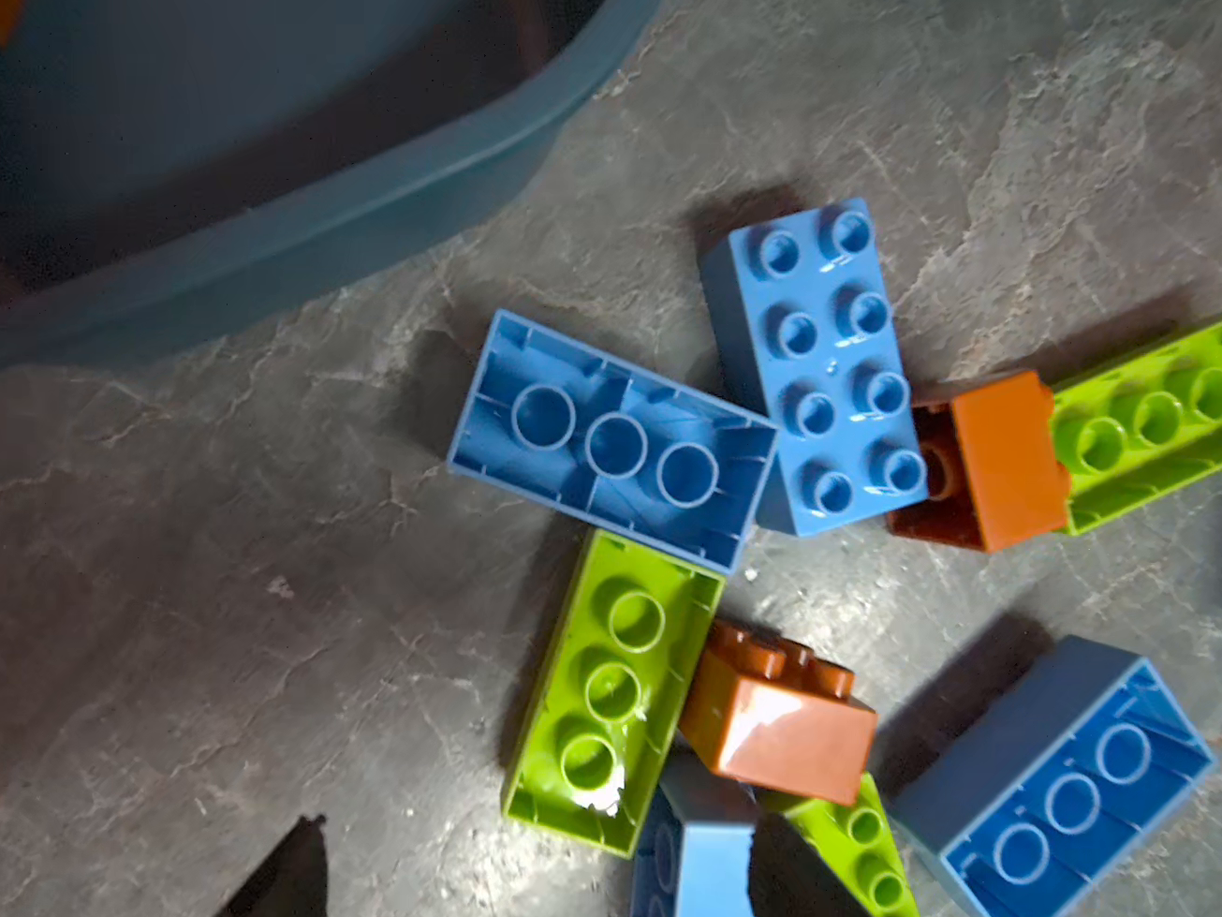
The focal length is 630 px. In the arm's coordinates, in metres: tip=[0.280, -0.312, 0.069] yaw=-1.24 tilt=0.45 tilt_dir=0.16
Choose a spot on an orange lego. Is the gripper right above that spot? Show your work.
Orange lego: pixel (780, 728)
Going straight down, the gripper lands at: (514, 723)
Offset right in the picture ~ 0.052 m
Offset up in the picture ~ 0.006 m
Picture right, in the arm's axes = (cos(yaw), sin(yaw)) = (cos(-1.24), sin(-1.24)) = (0.325, -0.946)
Picture up, in the arm's axes = (-sin(yaw), cos(yaw)) = (0.946, 0.325)
Move = offset right * picture right + offset up * picture up = 0.052 * (0.325, -0.946) + 0.006 * (0.946, 0.325) = (0.023, -0.047) m
New position = tip + move = (0.280, -0.312) + (0.023, -0.047) = (0.303, -0.359) m
Length of the move = sqrt(0.023**2 + (-0.047)**2) = 0.052 m
Lined up (within 0.02 m)? 0.052 >= 0.02, so no
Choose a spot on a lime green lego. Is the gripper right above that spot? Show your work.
Lime green lego: pixel (624, 654)
Going straight down, the gripper lands at: (514, 723)
Offset right in the picture ~ 0.025 m
Offset up in the picture ~ 0.015 m
Picture right, in the arm's axes = (cos(yaw), sin(yaw)) = (cos(-1.24), sin(-1.24)) = (0.325, -0.946)
Picture up, in the arm's axes = (-sin(yaw), cos(yaw)) = (0.946, 0.325)
Move = offset right * picture right + offset up * picture up = 0.025 * (0.325, -0.946) + 0.015 * (0.946, 0.325) = (0.022, -0.019) m
New position = tip + move = (0.280, -0.312) + (0.022, -0.019) = (0.302, -0.331) m
Length of the move = sqrt(0.022**2 + (-0.019)**2) = 0.029 m
Lined up (within 0.02 m)? 0.029 >= 0.02, so no
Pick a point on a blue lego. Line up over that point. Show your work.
Blue lego: pixel (1080, 763)
Going straight down, the gripper lands at: (514, 723)
Offset right in the picture ~ 0.133 m
Offset up in the picture ~ -0.010 m
Picture right, in the arm's axes = (cos(yaw), sin(yaw)) = (cos(-1.24), sin(-1.24)) = (0.325, -0.946)
Picture up, in the arm's axes = (-sin(yaw), cos(yaw)) = (0.946, 0.325)
Move = offset right * picture right + offset up * picture up = 0.133 * (0.325, -0.946) + (-0.010) * (0.946, 0.325) = (0.034, -0.129) m
New position = tip + move = (0.280, -0.312) + (0.034, -0.129) = (0.314, -0.441) m
Length of the move = sqrt(0.034**2 + (-0.129)**2) = 0.133 m
Lined up already (within 0.02 m)? 0.133 >= 0.02, so no
